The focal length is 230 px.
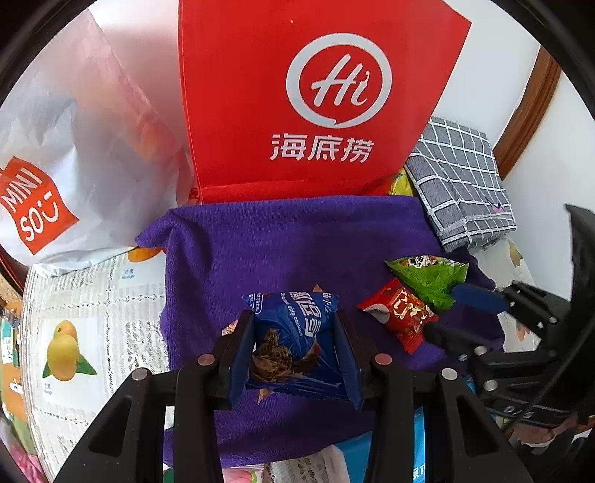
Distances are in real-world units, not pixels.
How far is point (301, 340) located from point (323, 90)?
0.535ft

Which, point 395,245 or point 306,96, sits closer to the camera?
point 306,96

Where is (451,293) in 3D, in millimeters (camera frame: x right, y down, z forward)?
(144, 32, 169)

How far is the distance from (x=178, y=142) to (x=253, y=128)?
9.9cm

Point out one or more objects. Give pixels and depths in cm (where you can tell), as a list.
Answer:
- white Miniso bag (74, 149)
- purple towel (283, 238): 22.6 cm
- red packet (402, 316): 17.9 cm
- blue cookie packet (294, 342): 10.4 cm
- tall red paper bag (312, 97): 13.5 cm
- fruit-print cloth (86, 327)

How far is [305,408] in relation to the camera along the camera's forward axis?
5.74 inches

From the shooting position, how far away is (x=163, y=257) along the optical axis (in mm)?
201

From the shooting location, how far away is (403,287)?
0.654 ft

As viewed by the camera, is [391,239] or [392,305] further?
[391,239]

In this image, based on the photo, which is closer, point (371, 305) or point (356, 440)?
point (356, 440)

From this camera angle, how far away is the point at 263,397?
5.73 inches

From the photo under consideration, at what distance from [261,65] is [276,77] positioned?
0.014 meters

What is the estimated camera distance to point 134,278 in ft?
0.600

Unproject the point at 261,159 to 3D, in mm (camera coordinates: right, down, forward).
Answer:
(-26, -84, 180)

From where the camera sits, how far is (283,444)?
113 millimetres

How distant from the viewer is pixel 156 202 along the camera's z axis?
17.8 centimetres

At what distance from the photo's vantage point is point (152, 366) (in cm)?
14.7

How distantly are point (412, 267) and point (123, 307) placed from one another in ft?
0.935
